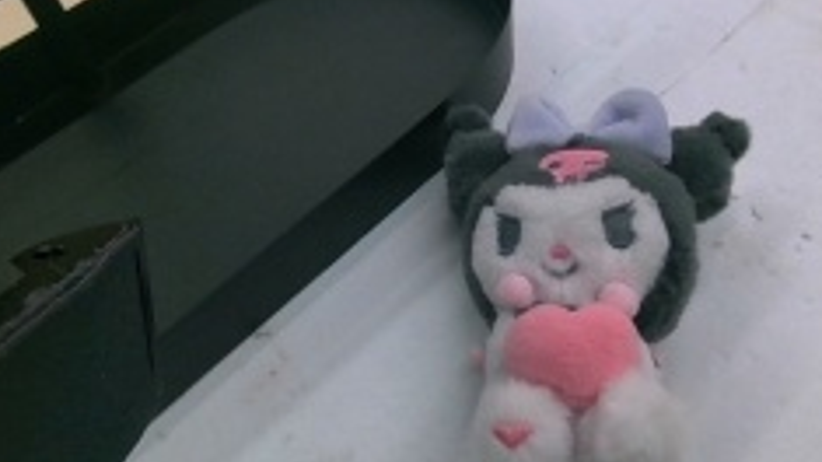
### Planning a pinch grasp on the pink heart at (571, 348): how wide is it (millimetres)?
That'd be about 21 millimetres.

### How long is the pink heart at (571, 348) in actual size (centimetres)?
I'd put the pink heart at (571, 348) at 2.9 centimetres.

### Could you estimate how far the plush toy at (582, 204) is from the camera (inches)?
The plush toy at (582, 204) sits about 7.5 inches away.

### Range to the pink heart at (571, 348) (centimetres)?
That's 16.7 centimetres.

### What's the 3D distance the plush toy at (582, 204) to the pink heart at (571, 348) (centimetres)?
Somewhere around 4.0 centimetres.

